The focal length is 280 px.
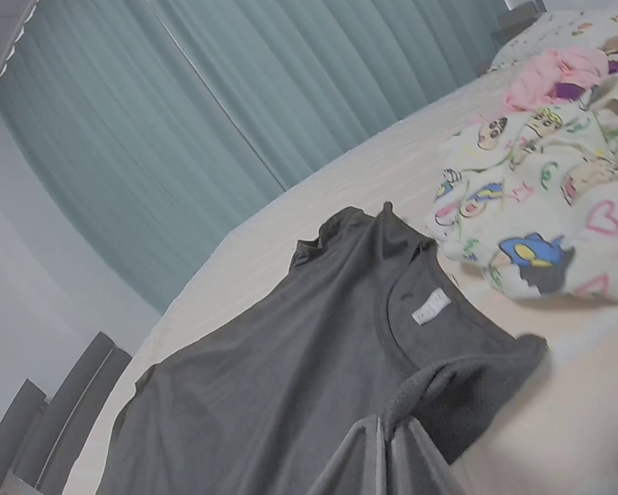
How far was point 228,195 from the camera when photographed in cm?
182.6

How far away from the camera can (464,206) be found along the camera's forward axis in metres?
0.203

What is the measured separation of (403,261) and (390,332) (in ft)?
0.279

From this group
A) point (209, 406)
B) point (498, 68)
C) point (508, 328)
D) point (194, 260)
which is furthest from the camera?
point (194, 260)

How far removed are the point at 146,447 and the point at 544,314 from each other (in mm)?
464

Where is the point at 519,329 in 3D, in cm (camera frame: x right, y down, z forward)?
(12.6, 4.9, 13.1)

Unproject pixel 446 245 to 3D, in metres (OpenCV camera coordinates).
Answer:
(0.101, -0.003, 0.188)

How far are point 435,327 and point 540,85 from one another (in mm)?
321

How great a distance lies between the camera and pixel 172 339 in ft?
2.067

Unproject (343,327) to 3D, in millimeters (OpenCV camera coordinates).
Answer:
(29, 70, 236)

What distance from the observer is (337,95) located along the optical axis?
1451 millimetres

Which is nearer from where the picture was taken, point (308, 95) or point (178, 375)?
point (178, 375)

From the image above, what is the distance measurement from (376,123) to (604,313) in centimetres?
159.2

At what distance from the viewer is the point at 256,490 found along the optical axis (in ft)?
0.498

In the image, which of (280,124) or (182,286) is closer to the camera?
(280,124)

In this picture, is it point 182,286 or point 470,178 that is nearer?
point 470,178

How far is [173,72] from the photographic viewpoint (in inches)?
58.87

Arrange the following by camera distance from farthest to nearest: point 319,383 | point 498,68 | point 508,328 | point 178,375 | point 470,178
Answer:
1. point 498,68
2. point 178,375
3. point 470,178
4. point 319,383
5. point 508,328

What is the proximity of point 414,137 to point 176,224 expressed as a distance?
71.01 inches

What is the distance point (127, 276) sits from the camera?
7.452 ft

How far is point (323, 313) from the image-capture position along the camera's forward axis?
251 millimetres

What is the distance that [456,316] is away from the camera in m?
0.168

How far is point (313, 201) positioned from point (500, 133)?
56.8cm
